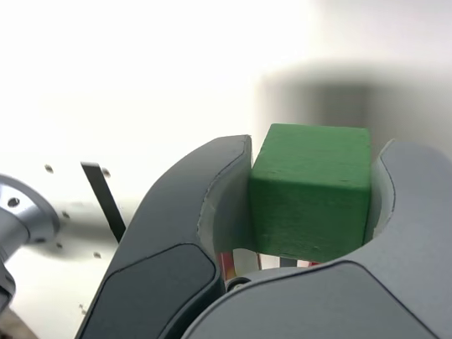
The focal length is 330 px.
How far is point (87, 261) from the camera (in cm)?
42.2
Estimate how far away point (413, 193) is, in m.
0.077
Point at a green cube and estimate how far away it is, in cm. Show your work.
Pixel: (309, 187)
Endpoints: (249, 189), (369, 196)
Apparent span = √((369 − 249)² + (196 − 189)²) = 120 px
Actual span ≈ 3.7 cm
Distance from the camera = focal length × actual span / apparent span = 330 × 3.7 / 120 = 10.2 cm
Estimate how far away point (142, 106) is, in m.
0.260
